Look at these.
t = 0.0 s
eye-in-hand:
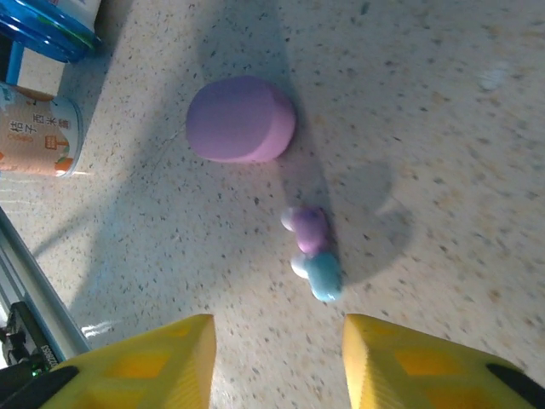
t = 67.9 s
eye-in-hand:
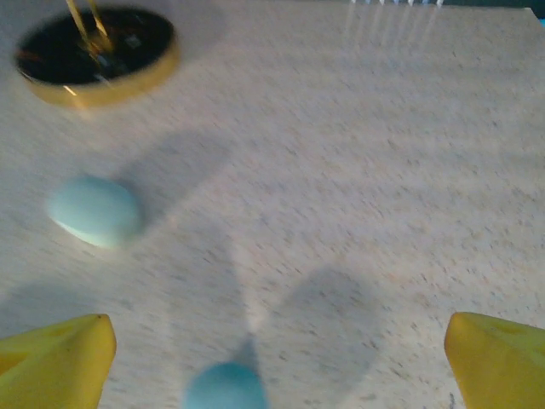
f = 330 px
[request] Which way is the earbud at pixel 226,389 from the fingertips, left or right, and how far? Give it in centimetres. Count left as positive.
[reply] 2.4
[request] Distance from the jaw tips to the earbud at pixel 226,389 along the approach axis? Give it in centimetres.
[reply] 3.3
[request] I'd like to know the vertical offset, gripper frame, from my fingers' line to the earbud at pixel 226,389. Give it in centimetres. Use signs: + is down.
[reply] 7.2
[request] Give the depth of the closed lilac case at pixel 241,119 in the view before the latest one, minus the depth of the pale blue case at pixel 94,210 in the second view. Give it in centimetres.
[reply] -5.4
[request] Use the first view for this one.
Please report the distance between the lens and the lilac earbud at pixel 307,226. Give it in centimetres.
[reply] 15.0
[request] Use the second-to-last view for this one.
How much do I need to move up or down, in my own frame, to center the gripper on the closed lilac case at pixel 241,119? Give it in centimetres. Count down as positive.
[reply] -4.0
